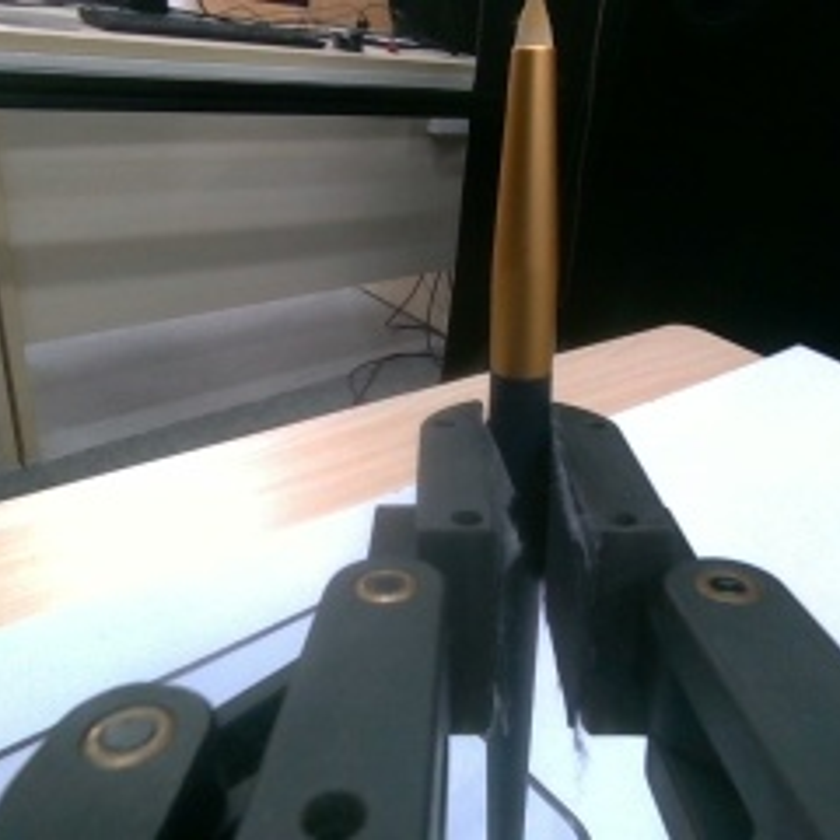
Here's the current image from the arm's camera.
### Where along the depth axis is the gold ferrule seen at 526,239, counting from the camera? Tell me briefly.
The z-distance from the camera to the gold ferrule seen at 526,239 is 9.5 cm.

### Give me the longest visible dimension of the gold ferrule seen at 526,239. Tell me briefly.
Along its longest axis, the gold ferrule seen at 526,239 measures 4.0 cm.

